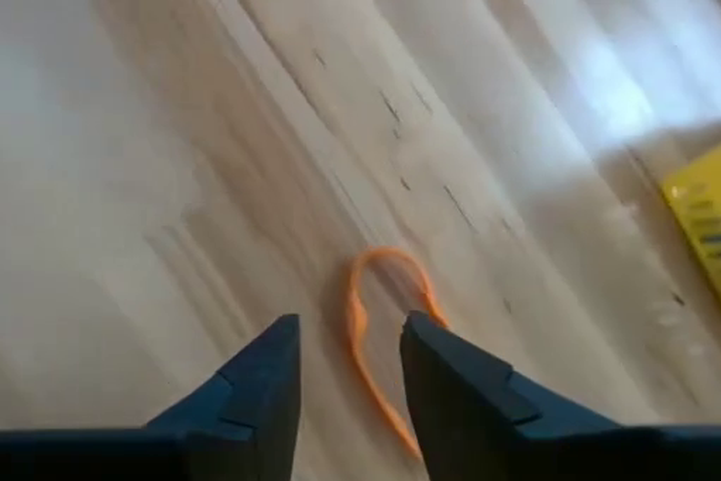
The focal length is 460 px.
In the eye-in-hand camera, how far vertically is the yellow basket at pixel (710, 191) from the gripper's approach line? In centimeters, please. Number only. Count down as positive. -> -1.8
Along the line the hand is pointing, how far ahead of the fingertips does the yellow basket lie? In centimeters, please. Number only. -> 7.3
Side of the yellow basket with respect to the end effector: left or right? -> right
